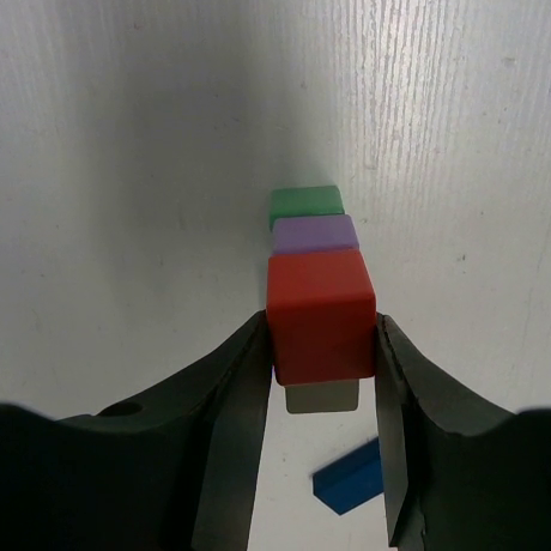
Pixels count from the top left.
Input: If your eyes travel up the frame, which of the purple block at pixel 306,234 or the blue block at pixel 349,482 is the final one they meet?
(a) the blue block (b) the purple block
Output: (b)
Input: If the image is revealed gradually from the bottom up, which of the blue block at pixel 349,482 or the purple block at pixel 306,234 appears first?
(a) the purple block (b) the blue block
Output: (b)
